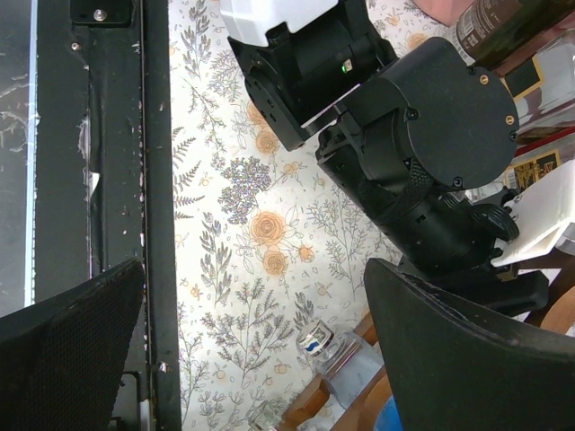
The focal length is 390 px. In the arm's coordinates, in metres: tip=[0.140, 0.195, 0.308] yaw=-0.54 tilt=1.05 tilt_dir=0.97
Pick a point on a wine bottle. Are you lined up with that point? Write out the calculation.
Wine bottle: pixel (572, 83)
Going straight down, the gripper lands at: (231, 281)
Offset right in the image ≈ 0.280 m
Offset up in the image ≈ 0.160 m
Image right, in the arm's axes = (cos(yaw), sin(yaw)) = (cos(-0.54), sin(-0.54)) = (0.858, -0.514)
Image up, in the arm's axes = (-sin(yaw), cos(yaw)) = (0.514, 0.858)
Move = offset right × image right + offset up × image up = 0.280 × (0.858, -0.514) + 0.160 × (0.514, 0.858) = (0.322, -0.007) m
Target = tip + move = (0.140, 0.195) + (0.322, -0.007) = (0.462, 0.188) m
Length of the move = √(0.322² + (-0.007)²) = 0.322 m
Lined up (within 0.02 m)? 0.322 ≥ 0.02, so no
